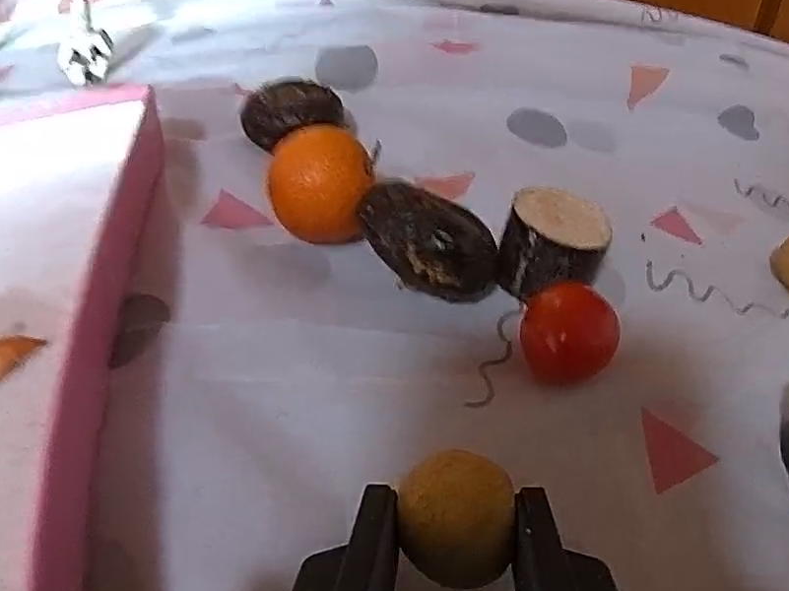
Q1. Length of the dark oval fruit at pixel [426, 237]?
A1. It's about 1.8 inches long.

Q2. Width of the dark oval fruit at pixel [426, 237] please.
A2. I'd say 1.2 inches.

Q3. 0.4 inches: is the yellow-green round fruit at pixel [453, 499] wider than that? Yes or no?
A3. yes

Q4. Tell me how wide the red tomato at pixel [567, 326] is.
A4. Best guess: 1.2 inches.

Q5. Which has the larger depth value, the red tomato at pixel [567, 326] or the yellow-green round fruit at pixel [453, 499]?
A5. The red tomato sits farther back.

